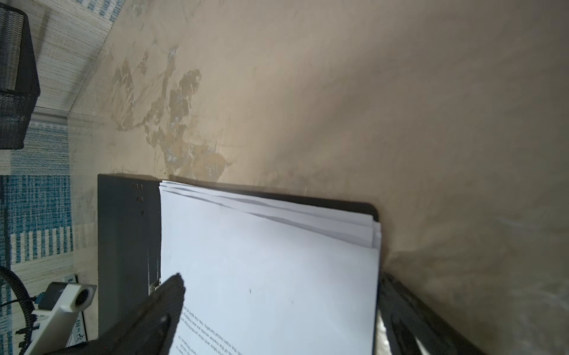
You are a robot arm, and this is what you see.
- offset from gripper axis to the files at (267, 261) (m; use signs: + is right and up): -0.008, -0.022
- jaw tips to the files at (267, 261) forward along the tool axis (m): 0.036
